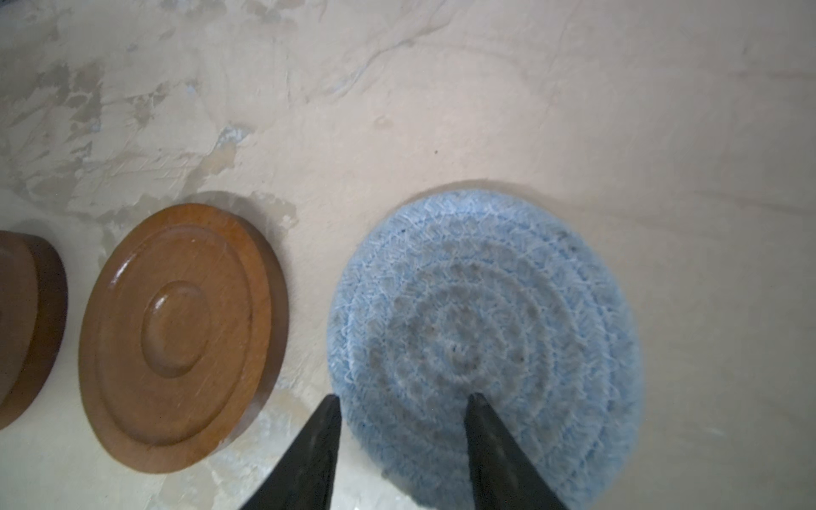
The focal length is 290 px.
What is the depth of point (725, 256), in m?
0.092
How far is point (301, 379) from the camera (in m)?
0.122
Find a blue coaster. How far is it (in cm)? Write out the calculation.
Location: (480, 301)
Edges: (328, 349), (638, 349)
Size in pixels = 638 - 328 = 310 px
Physical size: about 10.7 cm
Distance = focal length * physical size / size in pixels = 290 * 10.7 / 310 = 10.0 cm
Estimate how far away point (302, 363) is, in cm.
12.3
